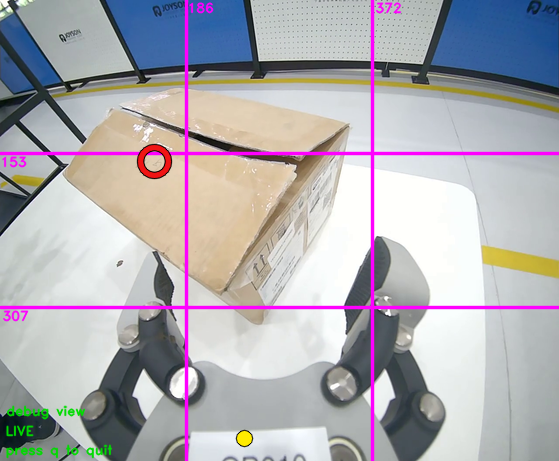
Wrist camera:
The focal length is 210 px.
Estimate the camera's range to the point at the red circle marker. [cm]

The camera is 23.1 centimeters from the point at the red circle marker.

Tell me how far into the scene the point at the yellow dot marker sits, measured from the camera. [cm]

Looks like 4.6 centimeters.

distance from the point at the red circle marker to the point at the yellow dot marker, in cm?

Around 25.7 centimeters, point to point.

